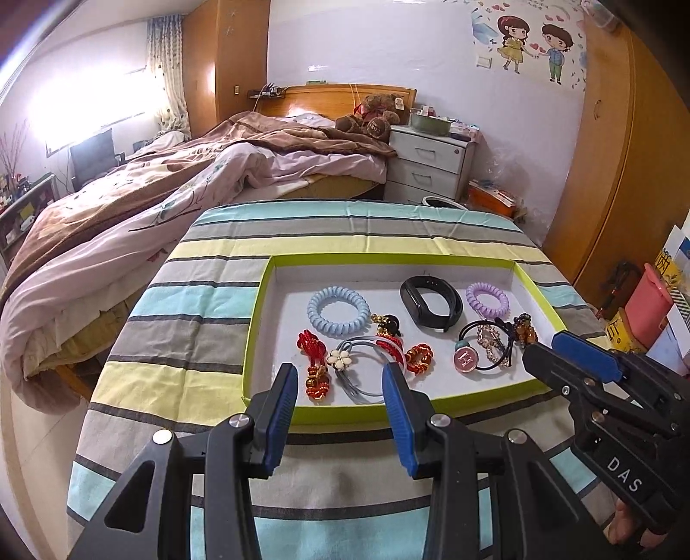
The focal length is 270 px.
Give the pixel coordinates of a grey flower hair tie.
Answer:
[358,371]

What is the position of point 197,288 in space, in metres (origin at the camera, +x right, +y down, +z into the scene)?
(-0.151, -0.013, 0.248)

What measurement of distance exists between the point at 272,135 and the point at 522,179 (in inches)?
56.50

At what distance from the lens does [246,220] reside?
1.220 ft

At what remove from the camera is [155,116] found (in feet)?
5.38

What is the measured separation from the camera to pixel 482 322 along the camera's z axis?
0.710 feet

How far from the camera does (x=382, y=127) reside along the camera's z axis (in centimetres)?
111.0

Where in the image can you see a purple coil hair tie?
[488, 298]

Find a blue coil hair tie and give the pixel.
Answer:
[339,311]

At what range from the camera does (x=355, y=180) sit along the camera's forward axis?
111.4cm

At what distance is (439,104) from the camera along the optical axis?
4.091 ft

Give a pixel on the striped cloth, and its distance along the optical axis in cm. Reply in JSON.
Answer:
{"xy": [207, 302], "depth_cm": 23.6}

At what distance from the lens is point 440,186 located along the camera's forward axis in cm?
117.4

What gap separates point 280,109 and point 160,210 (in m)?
1.93

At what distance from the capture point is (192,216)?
0.57 metres

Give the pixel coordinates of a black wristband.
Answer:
[431,303]

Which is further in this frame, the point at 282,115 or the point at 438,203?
the point at 282,115

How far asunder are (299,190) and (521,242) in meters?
0.75

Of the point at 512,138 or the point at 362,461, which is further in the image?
the point at 512,138

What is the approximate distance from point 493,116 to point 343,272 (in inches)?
64.29

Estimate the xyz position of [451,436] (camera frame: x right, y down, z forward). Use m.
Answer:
(0.033, 0.041, 0.068)

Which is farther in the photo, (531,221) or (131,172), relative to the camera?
(531,221)
